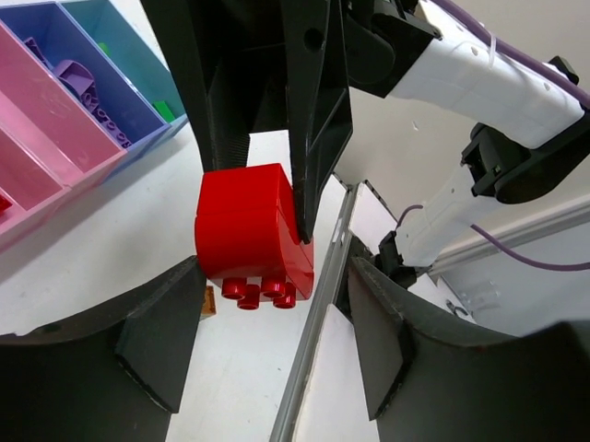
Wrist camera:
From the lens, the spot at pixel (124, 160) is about 39.3 centimeters away.
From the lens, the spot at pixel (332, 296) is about 61.9 centimeters away.
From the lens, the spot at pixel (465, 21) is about 27.6 centimeters away.
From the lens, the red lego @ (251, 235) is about 12.4 centimeters away.
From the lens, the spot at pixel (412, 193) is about 89.8 centimeters away.
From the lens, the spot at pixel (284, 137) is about 73.6 centimeters away.
